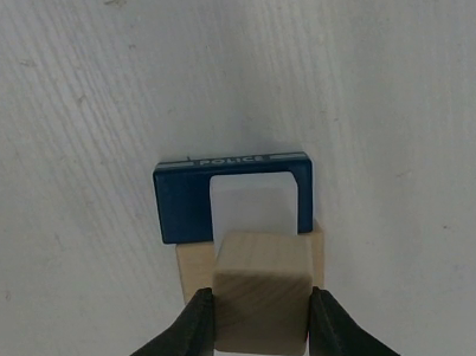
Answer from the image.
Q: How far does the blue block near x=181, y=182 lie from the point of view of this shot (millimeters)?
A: About 170 mm from the camera.
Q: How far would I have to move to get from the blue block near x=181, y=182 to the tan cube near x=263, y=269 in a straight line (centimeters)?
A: The distance is about 5.4 cm.
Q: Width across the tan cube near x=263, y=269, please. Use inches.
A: About 1.1 in.
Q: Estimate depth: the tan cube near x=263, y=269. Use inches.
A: It's roughly 5.3 in from the lens.
